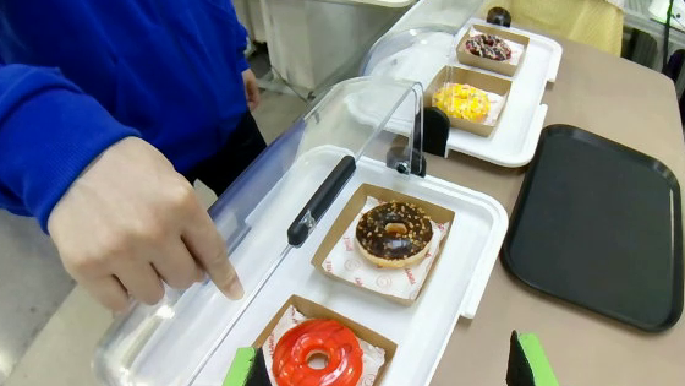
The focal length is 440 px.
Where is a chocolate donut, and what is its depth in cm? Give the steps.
Location: (395, 229)
Opposite edges: (356, 234), (432, 234)
Apparent size = 432 - 356 = 76 px
Real size ~ 9.1 cm
Distance = focal length * real size / apparent size = 440 * 9.1 / 76 = 52.7 cm
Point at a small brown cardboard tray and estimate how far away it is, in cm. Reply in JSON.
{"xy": [311, 309], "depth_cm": 47.0}
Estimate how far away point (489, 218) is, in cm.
55.8
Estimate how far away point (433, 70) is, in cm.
56.4
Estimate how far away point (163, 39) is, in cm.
56.6
